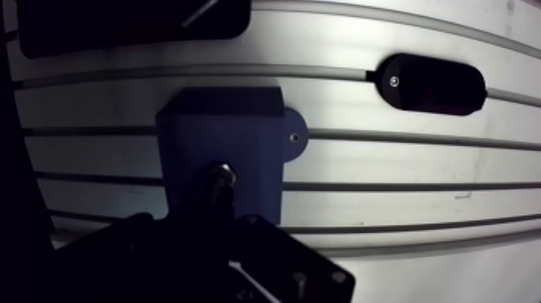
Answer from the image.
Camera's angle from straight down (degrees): 25 deg
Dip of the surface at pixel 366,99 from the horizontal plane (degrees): 0 deg
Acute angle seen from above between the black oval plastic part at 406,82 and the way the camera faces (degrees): 88 deg
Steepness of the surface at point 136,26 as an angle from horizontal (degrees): 5 deg
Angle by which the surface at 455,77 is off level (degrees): 63 deg
